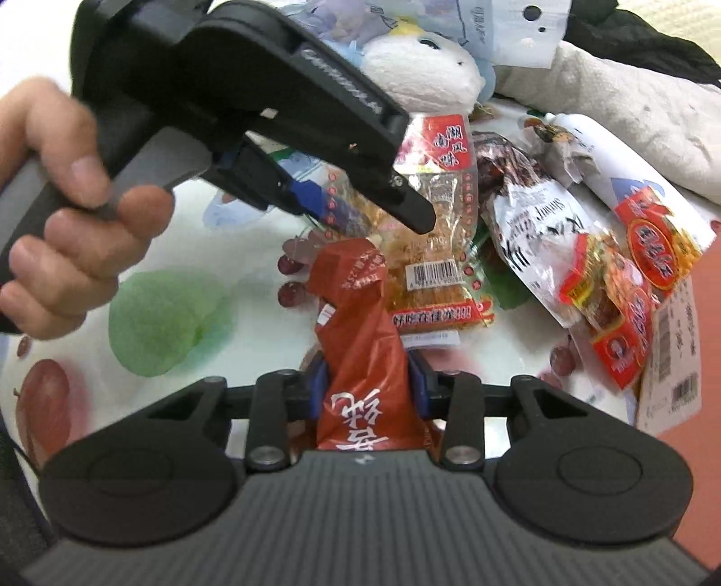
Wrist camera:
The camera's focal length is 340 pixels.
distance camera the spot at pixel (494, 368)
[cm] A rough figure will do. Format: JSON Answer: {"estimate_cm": 16}
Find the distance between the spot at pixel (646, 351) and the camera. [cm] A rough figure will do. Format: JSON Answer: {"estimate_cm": 14}
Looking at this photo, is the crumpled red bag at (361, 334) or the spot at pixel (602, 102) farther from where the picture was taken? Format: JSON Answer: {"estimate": "spot at pixel (602, 102)"}
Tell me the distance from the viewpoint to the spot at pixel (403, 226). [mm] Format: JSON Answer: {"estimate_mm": 183}
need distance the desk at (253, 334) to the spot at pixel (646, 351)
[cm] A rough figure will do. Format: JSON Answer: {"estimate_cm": 23}
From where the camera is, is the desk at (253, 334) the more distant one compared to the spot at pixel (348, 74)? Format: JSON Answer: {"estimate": true}
